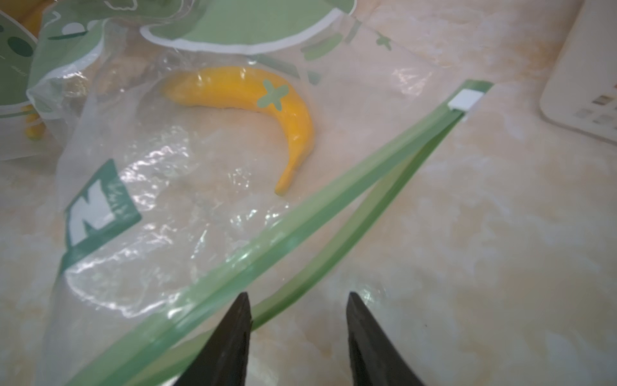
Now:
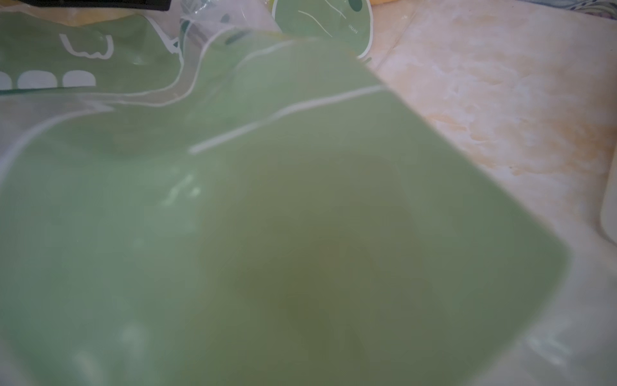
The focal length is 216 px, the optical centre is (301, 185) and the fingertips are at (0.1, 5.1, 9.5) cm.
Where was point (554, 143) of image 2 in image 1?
[510, 60]
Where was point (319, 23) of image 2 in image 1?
out of view
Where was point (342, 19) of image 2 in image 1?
out of view
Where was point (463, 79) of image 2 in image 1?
[435, 24]
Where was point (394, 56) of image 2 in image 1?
[376, 14]
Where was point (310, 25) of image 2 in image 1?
out of view
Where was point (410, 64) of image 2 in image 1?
[389, 18]
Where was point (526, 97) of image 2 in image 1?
[490, 29]
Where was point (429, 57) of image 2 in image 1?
[406, 11]
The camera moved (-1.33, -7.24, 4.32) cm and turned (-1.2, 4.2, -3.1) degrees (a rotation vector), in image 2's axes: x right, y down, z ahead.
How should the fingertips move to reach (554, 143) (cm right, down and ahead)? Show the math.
Match in image 1: (510, 60)
Lens distortion: small, but non-square pixels can throw off triangulation
Depth by eye ≈ 17.2 cm
Right of the camera ≈ 20.2 cm
Down from the camera ≈ -3.0 cm
From the fingertips = (right, down, depth) - fingertips = (20.2, -3.0, 17.2) - (0.1, 5.1, 9.5) = (20.1, -8.1, 7.7) cm
Would closing now pinch that exact spot? no
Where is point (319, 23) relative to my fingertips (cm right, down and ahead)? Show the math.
Match in image 1: out of view, so can't triangulate
Depth by eye ≈ 21.9 cm
Right of the camera ≈ 1.9 cm
Down from the camera ≈ -15.2 cm
From the fingertips = (right, down, depth) - fingertips = (1.9, -15.2, 21.9) - (0.1, 5.1, 9.5) = (1.8, -20.3, 12.4) cm
Would closing now pinch that exact spot? no
